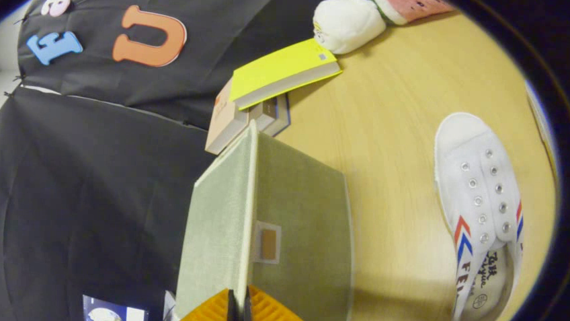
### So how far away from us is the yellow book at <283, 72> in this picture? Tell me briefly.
From the viewpoint of this photo, the yellow book at <283, 72> is 44.5 centimetres away.

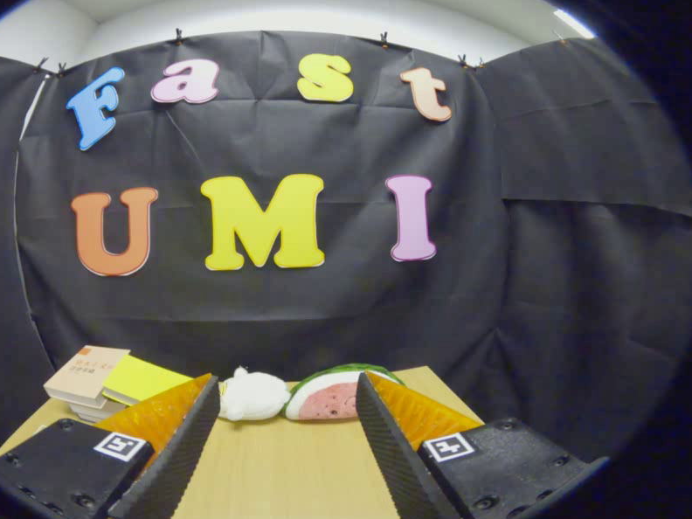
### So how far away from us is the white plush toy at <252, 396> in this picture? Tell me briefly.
From the viewpoint of this photo, the white plush toy at <252, 396> is 51.4 centimetres away.

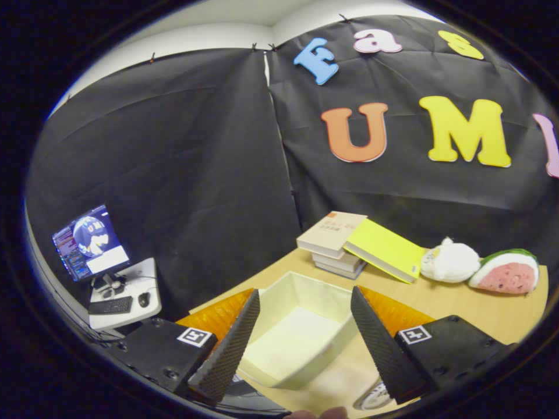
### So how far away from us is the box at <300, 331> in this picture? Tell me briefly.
From the viewpoint of this photo, the box at <300, 331> is 35.6 centimetres away.

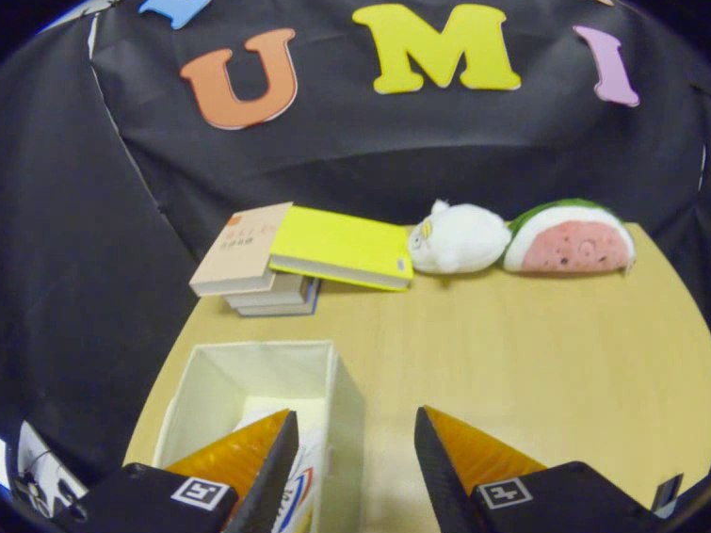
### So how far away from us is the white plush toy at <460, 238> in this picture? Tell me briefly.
From the viewpoint of this photo, the white plush toy at <460, 238> is 50.7 centimetres away.

